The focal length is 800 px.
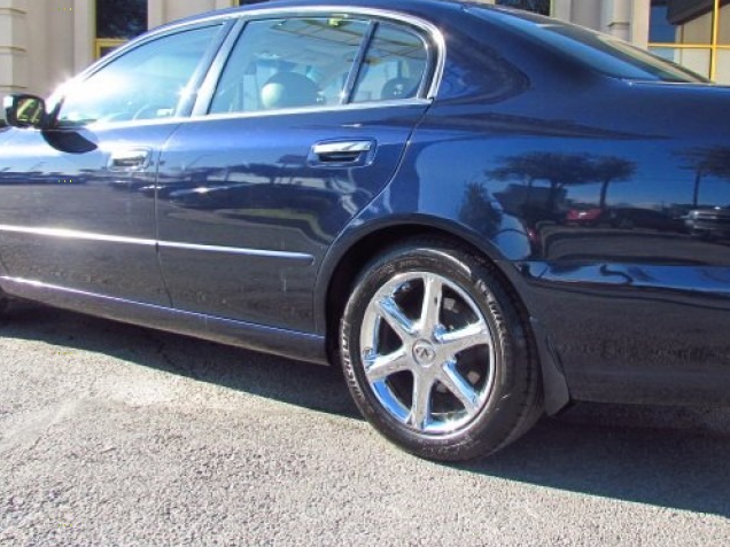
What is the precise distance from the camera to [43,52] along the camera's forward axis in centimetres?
1494

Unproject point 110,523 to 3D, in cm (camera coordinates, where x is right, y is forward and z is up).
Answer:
(-73, 243, -72)

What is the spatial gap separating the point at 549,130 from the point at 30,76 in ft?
46.5

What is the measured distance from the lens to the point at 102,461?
9.33 feet

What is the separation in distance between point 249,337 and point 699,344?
1.70 metres

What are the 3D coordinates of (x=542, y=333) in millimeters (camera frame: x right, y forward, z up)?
(557, 2490, -186)

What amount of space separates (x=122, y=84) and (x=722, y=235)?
282 centimetres

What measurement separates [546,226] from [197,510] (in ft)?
4.49

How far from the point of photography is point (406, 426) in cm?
282

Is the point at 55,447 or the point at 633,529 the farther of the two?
the point at 55,447

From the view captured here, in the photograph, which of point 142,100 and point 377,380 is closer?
point 377,380

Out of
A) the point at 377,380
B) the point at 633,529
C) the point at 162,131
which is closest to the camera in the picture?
the point at 633,529

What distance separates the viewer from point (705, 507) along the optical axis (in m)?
2.49

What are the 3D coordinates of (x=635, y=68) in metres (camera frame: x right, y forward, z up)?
(0.98, 2.81, 0.75)

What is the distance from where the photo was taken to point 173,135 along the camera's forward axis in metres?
3.37

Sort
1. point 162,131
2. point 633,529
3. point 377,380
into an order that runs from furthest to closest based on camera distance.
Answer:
point 162,131
point 377,380
point 633,529

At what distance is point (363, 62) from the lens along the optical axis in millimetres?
3025

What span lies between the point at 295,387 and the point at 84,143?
1.48m

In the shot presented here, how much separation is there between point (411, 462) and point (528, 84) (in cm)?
135

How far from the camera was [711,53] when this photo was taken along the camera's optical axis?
42.1 feet

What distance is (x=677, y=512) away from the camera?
2463mm

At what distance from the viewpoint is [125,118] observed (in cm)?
371

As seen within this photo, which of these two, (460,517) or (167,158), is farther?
(167,158)
